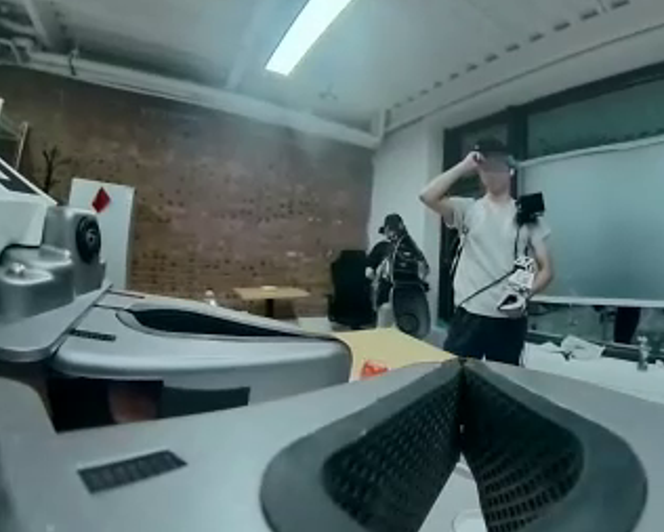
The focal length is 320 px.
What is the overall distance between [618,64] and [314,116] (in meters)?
3.062

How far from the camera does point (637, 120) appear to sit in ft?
4.528

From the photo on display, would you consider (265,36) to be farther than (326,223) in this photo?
No

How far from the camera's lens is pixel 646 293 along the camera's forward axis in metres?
1.430

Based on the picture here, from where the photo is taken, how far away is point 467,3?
1578mm

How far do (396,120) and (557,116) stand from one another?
1.938 m

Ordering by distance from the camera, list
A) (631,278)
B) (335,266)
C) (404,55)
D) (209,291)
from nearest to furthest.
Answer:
(631,278) < (404,55) < (209,291) < (335,266)

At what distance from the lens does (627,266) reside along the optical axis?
1.550 metres

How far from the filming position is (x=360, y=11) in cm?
194.5

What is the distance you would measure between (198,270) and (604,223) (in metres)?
3.726

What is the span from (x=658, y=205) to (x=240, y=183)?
12.568ft

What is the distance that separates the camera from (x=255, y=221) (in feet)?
11.872

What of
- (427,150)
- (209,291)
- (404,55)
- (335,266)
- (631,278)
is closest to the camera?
(631,278)

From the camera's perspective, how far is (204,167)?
3.366 meters

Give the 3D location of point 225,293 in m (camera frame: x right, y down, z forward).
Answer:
(-1.106, 0.291, 3.558)

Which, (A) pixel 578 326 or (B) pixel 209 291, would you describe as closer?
(A) pixel 578 326

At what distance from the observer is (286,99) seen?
3.452 m

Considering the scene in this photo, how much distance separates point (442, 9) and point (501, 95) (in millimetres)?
981

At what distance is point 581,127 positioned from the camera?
183.1 cm

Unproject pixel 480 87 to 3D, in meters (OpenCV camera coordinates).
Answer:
(1.208, -1.588, 2.303)

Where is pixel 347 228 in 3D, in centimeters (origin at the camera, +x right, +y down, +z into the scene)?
(18.3, -46.3, 402.8)

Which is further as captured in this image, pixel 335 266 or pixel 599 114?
pixel 335 266

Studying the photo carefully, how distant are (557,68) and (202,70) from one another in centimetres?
341.0
